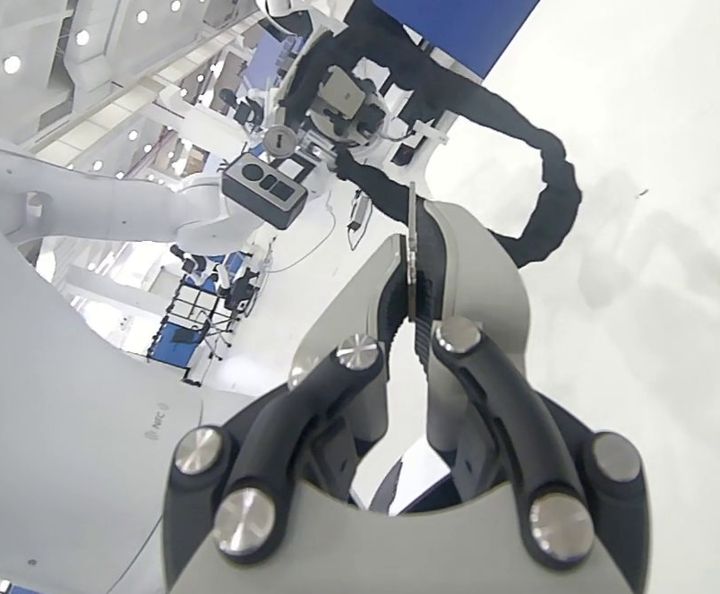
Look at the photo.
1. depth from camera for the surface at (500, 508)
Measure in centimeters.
6.5 cm
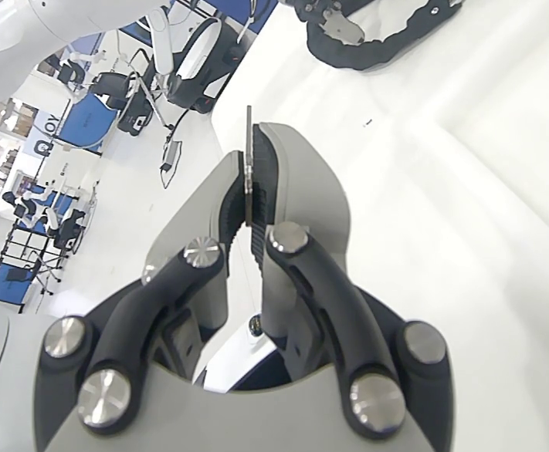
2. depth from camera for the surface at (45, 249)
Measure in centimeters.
438.1 cm
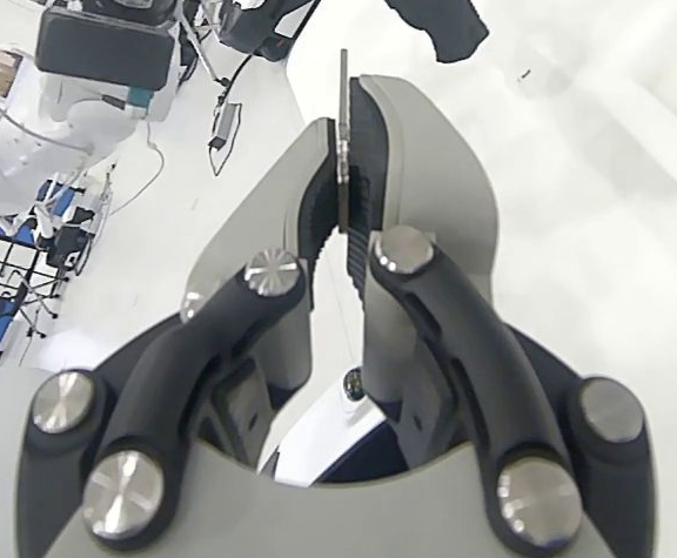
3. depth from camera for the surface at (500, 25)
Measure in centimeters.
41.6 cm
